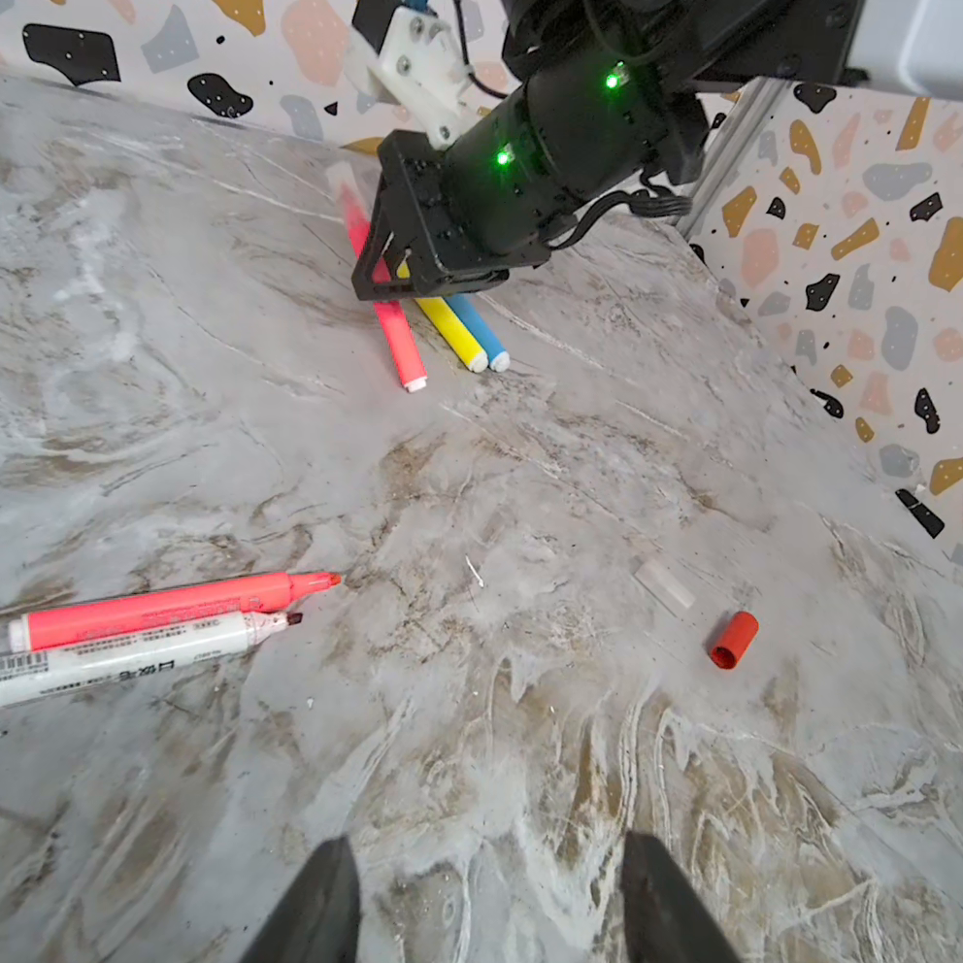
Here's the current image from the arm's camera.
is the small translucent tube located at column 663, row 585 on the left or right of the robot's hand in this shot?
right
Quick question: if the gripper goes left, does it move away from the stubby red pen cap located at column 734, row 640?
yes
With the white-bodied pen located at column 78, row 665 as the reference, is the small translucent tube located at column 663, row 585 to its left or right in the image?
right
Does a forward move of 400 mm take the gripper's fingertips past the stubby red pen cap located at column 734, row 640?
yes
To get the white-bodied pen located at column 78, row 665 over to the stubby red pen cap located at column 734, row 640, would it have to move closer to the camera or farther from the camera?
farther
